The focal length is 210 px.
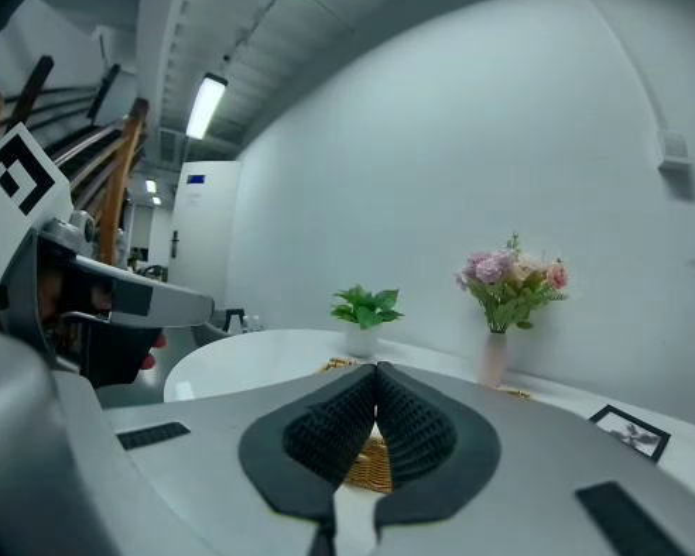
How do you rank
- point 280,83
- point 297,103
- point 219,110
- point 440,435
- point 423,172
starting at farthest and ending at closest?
point 219,110
point 280,83
point 297,103
point 423,172
point 440,435

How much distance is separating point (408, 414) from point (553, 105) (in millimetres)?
829

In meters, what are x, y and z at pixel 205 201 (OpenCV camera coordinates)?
(-1.961, -0.993, 2.567)

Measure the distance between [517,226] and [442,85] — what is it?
63.3 cm

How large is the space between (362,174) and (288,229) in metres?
0.672

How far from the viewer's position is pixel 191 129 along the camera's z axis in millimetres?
2000

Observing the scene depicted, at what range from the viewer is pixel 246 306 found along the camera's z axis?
1.955m

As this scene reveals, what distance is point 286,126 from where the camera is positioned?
1.564m

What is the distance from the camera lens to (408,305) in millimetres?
713

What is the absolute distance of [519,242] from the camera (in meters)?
0.442

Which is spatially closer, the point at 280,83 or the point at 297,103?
the point at 297,103

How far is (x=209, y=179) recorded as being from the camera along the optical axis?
8.349ft

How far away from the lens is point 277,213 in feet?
4.947

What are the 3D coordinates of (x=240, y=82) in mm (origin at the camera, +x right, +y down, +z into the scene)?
(-1255, -2084, 1692)

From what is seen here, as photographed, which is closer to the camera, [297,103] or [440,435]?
[440,435]

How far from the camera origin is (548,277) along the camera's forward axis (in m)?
0.302

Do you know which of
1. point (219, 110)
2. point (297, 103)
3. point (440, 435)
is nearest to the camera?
point (440, 435)

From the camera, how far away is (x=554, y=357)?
1.275 ft

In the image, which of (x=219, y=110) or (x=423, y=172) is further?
(x=219, y=110)

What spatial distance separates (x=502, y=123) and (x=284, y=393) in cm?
80.6

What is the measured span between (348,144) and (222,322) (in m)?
1.359

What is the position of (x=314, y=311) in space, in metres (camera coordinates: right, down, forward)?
(-0.175, 0.175, 1.127)

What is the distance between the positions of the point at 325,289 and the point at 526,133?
3.330 ft
